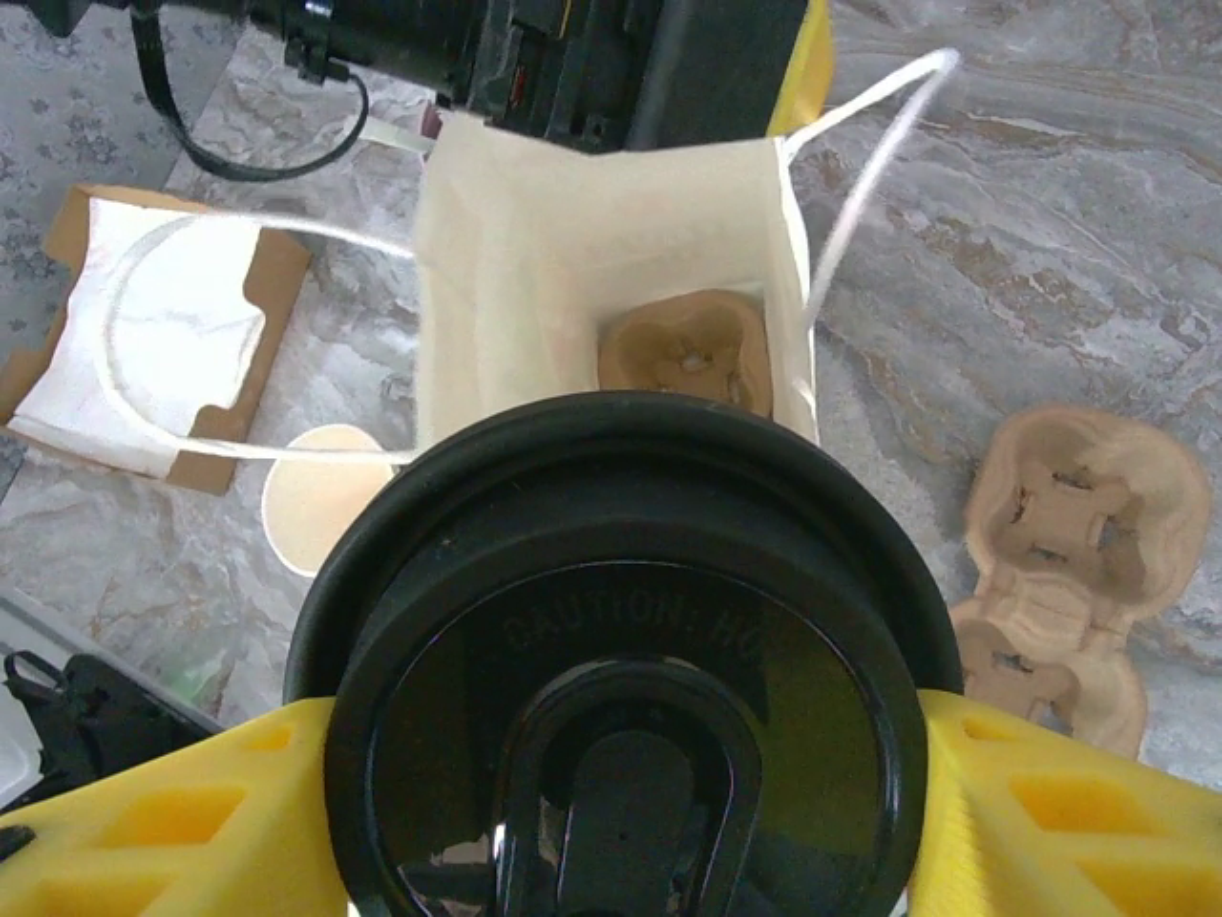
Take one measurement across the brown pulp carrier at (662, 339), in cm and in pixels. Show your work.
Actual size ≈ 10.1 cm
Opposite edges: (605, 329), (768, 358)
Apparent size = √((768 - 605)² + (358 - 329)²) = 166 px
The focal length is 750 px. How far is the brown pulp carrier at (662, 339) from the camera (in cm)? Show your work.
Depth = focal length · actual size / apparent size = 750 · 10.1 / 166 = 45.6 cm
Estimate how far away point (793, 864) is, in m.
0.087
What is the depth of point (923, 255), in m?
0.481
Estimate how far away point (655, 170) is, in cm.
33.0
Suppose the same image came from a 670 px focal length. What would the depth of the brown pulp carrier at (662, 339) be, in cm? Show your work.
Depth = focal length · actual size / apparent size = 670 · 10.1 / 166 = 40.8 cm
